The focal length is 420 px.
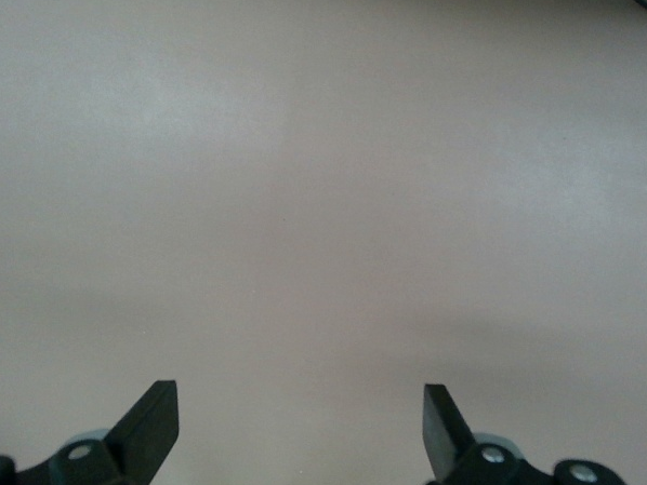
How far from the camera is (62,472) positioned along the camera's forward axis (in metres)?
0.101

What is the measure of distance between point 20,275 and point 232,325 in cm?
31.2

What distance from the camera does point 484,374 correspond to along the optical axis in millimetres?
603

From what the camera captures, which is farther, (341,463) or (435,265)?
(341,463)

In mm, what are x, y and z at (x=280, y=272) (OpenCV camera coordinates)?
(-60, 43, 593)

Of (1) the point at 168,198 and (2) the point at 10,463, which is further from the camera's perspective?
(1) the point at 168,198

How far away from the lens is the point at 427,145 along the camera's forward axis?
566 mm

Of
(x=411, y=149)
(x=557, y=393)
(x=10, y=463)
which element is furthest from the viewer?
(x=557, y=393)

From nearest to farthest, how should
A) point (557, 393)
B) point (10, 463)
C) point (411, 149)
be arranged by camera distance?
point (10, 463) → point (411, 149) → point (557, 393)

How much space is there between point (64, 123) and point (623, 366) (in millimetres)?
865

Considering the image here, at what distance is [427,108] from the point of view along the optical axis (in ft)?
1.835

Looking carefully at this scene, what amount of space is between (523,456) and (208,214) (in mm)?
583

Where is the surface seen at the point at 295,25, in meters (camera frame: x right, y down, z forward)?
(-0.036, -0.288, 0.550)

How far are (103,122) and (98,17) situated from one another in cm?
13.6

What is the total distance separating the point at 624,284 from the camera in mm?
582

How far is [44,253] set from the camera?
0.598m

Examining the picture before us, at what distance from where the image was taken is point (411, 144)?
56.6cm

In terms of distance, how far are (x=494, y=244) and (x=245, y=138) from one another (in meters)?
0.376

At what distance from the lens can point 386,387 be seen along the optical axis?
0.610 meters

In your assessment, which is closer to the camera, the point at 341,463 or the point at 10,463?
the point at 10,463

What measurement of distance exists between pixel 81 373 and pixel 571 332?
28.23 inches

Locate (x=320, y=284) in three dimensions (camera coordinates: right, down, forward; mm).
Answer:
(-4, 60, 594)

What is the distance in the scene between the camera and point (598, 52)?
544mm
